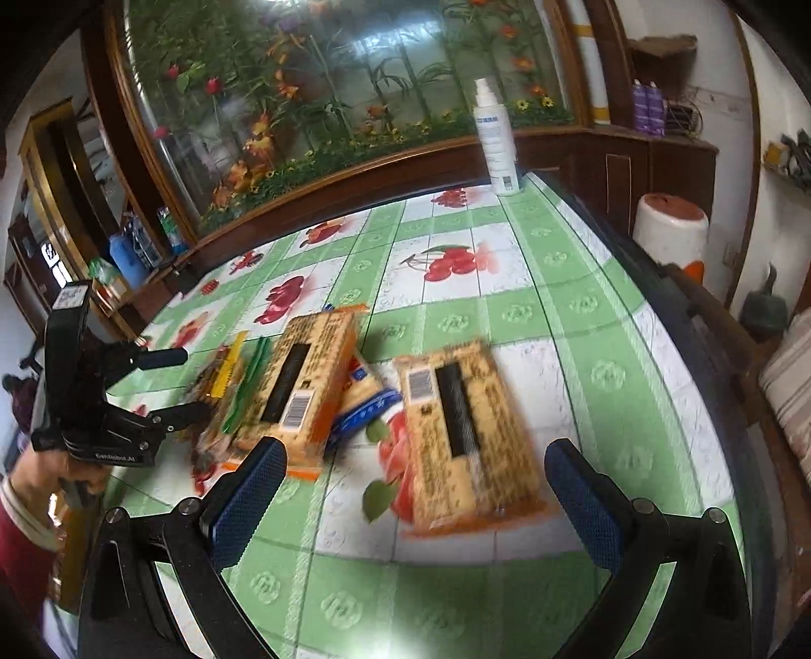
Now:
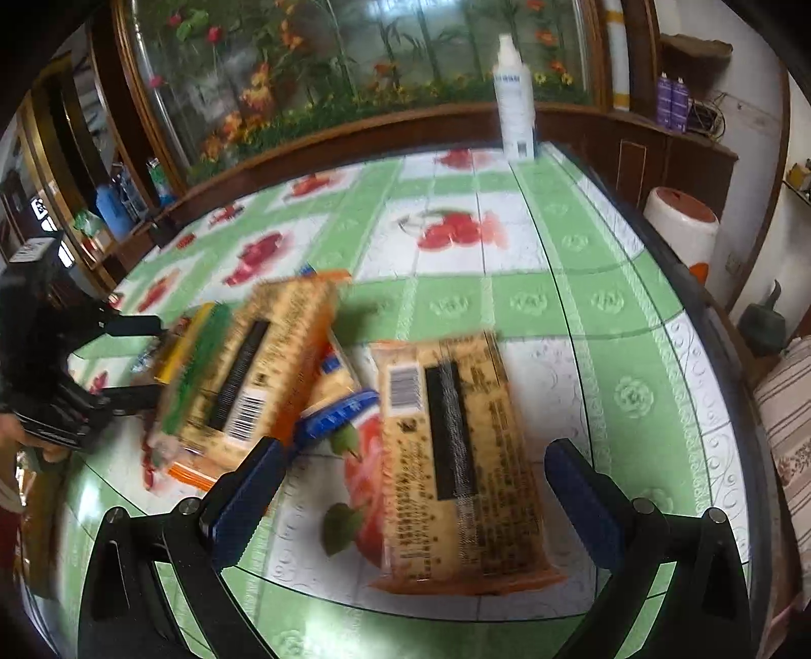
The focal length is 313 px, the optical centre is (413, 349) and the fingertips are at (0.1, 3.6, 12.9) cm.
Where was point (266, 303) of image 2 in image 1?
[303, 331]
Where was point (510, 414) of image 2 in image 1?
[502, 394]
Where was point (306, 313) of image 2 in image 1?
[337, 335]
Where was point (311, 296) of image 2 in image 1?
[340, 323]
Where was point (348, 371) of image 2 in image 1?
[374, 378]
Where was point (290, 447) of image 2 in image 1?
[329, 439]
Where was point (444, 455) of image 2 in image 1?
[454, 427]
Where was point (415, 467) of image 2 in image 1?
[433, 438]
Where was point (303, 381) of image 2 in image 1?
[339, 386]
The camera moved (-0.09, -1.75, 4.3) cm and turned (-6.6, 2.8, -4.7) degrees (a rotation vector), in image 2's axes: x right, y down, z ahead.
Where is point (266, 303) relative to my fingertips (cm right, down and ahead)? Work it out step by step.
Same point in image 1: (303, 331)
Lens distortion: too large to triangulate
Estimated depth: about 15.4 cm
Right of the camera: about -7.9 cm
Down from the camera: about -2.5 cm
From the fingertips = (right, down, depth) - fingertips = (-7.9, -2.5, 15.4) - (0.1, 3.6, 12.9) = (-8.0, -6.1, 2.5) cm
Would closing now pinch that exact spot? no
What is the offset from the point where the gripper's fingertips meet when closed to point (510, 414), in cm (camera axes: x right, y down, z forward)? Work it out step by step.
Same point in image 1: (502, 394)
Lens distortion: small
Without the rotation = (502, 394) rotated by (6.6, -2.8, 4.7) degrees = (482, 364)
Shift in y = 364 - 414 = -50 px
Pixels from centre = 364 - 349 = 15 px
Depth = (focal length * move down - pixels from centre * move ahead) / shift = (313 * (-1.75) - 15 * 4.3) / (-50) = (-547.75 - 64.5) / (-50) = -612.25 / (-50) = 12.2 cm
Right of the camera: about 4.0 cm
Down from the camera: about 2.7 cm
From the fingertips = (right, down, depth) - fingertips = (4.0, 2.7, 12.2) - (0.1, 3.6, 12.9) = (3.9, -0.9, -0.7) cm
Would closing now pinch that exact spot? maybe
